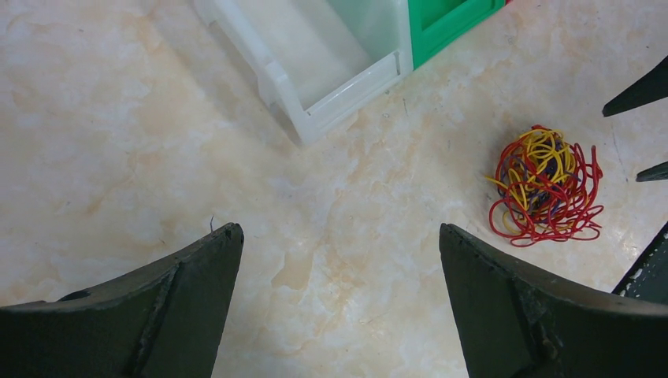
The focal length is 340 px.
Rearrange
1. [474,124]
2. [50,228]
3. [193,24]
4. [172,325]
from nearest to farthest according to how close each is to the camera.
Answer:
[172,325]
[50,228]
[193,24]
[474,124]

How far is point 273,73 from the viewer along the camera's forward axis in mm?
229

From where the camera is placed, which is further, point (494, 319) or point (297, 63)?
point (297, 63)

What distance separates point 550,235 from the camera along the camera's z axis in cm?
30.8

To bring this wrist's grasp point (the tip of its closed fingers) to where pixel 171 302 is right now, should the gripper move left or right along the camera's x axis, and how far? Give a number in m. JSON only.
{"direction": "left", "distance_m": 0.044}

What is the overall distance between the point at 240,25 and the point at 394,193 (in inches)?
7.34

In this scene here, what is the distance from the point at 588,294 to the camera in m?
0.075

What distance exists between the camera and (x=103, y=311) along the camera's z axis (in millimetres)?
63

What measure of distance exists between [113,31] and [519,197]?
37.8 cm

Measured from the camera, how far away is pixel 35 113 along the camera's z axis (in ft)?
0.883

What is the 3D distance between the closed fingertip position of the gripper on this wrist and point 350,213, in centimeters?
15.9

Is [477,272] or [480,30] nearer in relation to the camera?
[477,272]

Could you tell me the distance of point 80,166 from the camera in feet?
0.889

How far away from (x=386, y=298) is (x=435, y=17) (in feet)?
0.897

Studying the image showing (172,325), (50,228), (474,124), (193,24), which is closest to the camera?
(172,325)

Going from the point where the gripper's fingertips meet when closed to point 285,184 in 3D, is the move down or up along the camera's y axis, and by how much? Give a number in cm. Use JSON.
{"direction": "up", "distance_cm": 2.3}

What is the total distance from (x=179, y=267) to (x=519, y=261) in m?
0.099

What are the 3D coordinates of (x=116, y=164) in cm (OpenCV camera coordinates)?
(-18.3, -2.0, 27.6)

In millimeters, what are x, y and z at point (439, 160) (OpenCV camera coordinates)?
(96, -28, 329)

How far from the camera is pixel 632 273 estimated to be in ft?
1.171

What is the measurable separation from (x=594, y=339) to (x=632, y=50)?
0.480 m

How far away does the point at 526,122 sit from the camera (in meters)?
0.352

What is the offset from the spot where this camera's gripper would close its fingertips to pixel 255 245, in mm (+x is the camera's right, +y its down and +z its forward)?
(-71, 29, 140)

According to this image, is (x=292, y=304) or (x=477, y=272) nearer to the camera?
(x=477, y=272)

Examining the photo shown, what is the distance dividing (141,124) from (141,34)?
0.080m

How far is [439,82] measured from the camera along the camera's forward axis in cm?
33.8

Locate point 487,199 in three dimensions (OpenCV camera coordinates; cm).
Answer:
(14.5, 1.0, 33.4)
